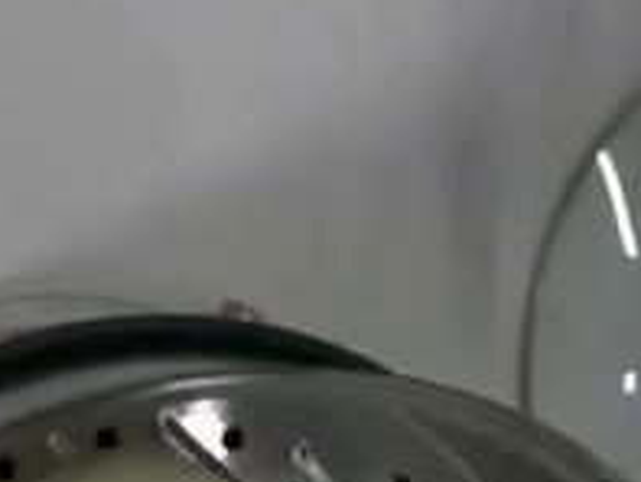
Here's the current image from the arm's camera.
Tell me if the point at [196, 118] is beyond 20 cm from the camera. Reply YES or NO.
YES
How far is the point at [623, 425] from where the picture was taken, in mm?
532 mm
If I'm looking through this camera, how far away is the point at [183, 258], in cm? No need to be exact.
43 cm
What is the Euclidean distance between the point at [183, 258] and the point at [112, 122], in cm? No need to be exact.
6 cm
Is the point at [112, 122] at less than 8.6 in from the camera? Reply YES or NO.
NO
